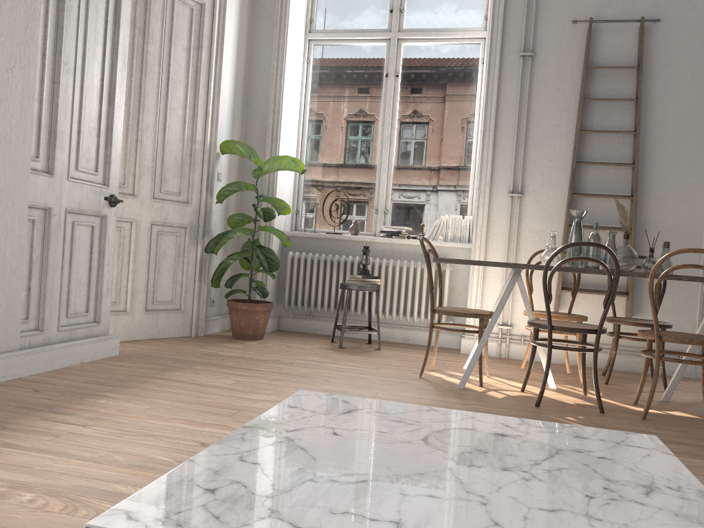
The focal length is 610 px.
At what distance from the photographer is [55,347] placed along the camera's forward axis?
3.37m

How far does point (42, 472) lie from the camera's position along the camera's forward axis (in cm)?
191

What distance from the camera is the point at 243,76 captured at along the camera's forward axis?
5.53 meters

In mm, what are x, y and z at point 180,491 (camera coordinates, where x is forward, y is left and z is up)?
(870, 245, -317)

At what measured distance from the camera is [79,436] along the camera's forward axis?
2.28m

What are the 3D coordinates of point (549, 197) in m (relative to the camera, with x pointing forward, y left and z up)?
(5.01, -1.62, 0.59)

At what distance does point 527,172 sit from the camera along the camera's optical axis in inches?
199

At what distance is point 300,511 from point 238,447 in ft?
0.93

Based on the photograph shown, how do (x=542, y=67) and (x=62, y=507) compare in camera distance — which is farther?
(x=542, y=67)

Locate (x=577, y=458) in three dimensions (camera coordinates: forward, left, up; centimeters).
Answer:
(116, -43, -36)

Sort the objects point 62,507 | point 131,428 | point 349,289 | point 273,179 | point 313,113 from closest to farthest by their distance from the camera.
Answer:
1. point 62,507
2. point 131,428
3. point 349,289
4. point 273,179
5. point 313,113

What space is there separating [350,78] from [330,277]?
1.96 m

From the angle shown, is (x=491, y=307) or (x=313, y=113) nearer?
(x=491, y=307)

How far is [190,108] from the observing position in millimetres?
4822

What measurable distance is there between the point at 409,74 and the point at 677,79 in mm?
2274

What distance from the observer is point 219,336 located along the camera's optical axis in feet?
16.7

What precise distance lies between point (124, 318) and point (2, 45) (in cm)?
212

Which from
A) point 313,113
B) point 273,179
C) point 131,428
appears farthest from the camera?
point 313,113

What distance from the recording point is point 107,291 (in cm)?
387

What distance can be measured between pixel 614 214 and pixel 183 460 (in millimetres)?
4027

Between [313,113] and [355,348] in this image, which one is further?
[313,113]

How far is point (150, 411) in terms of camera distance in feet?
8.82

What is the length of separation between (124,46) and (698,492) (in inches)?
154
